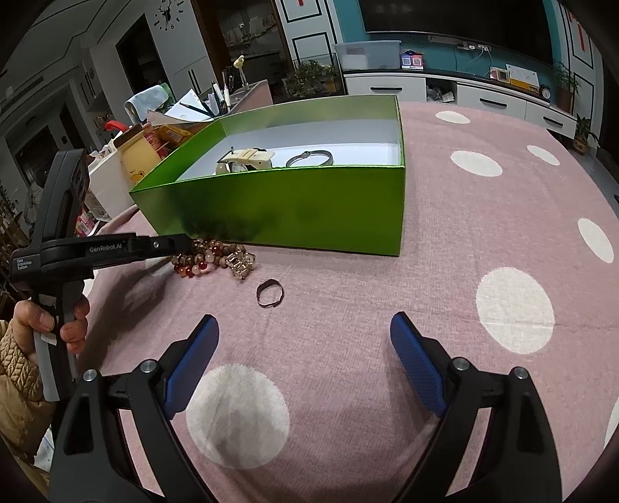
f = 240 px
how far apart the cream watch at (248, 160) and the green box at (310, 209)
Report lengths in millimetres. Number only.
101
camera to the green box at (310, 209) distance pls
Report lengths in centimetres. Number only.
15.7
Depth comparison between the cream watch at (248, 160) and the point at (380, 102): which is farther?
point at (380, 102)
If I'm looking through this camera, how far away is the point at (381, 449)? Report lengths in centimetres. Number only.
8.6
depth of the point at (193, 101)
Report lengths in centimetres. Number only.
45.1
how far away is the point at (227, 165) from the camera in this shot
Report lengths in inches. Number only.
9.1
